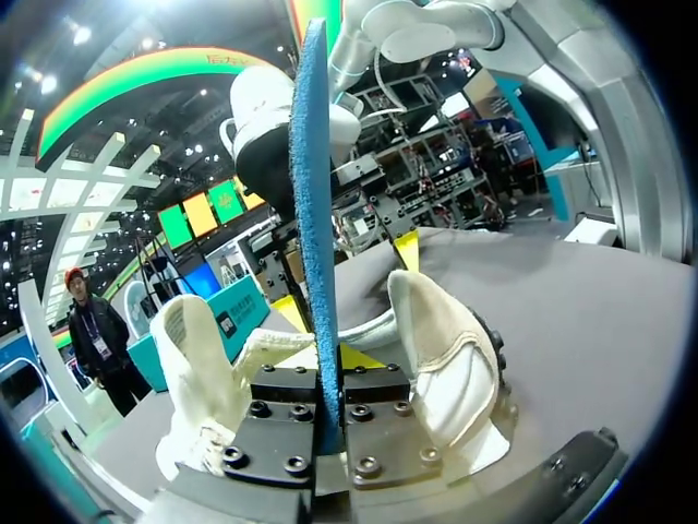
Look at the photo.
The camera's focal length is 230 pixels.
Please determine whether pixel (380, 138) is closer to the camera than pixel (163, 142).
yes
From the camera's point of view, which is nearer: pixel (182, 227) or pixel (411, 281)?
pixel (411, 281)
Which is closer to where the photo was taken from, pixel (203, 126) or pixel (365, 62)?
pixel (365, 62)
What's the distance to pixel (251, 360) from the camera position? Use feet. Digits only.
0.4
Pixel (203, 126) from pixel (251, 360), distance? Use feet. Digits only.
20.7
